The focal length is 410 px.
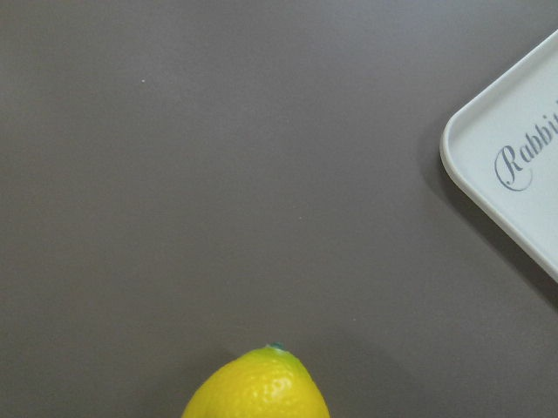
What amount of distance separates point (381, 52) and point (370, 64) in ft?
0.046

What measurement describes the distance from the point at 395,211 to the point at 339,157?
47 mm

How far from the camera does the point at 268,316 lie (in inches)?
8.32

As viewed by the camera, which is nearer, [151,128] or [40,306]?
[40,306]

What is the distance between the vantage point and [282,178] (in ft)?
0.788

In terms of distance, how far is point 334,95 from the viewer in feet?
0.869

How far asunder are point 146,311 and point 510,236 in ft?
0.680

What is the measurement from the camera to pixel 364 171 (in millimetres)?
247

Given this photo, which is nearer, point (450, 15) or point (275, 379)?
point (275, 379)

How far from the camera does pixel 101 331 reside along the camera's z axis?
0.201 m

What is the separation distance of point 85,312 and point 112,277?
21 millimetres

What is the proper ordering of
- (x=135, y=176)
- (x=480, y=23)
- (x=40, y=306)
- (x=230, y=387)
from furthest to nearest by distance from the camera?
(x=480, y=23) → (x=135, y=176) → (x=40, y=306) → (x=230, y=387)

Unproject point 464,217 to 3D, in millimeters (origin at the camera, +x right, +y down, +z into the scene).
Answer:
(110, 4, 242)

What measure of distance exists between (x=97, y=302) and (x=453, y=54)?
28.0 centimetres

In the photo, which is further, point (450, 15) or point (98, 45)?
point (450, 15)

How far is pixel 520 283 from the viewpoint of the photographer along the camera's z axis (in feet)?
0.759

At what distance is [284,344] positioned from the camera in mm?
207

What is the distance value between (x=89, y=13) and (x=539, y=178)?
0.311 meters

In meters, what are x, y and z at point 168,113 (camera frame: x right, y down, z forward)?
(-0.068, -0.060, 0.247)

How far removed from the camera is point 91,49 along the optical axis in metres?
0.258

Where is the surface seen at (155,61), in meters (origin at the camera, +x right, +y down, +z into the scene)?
(-0.079, -0.096, 0.260)

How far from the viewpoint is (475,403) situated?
0.677 ft

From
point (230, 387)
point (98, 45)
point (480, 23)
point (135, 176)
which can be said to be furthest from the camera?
point (480, 23)
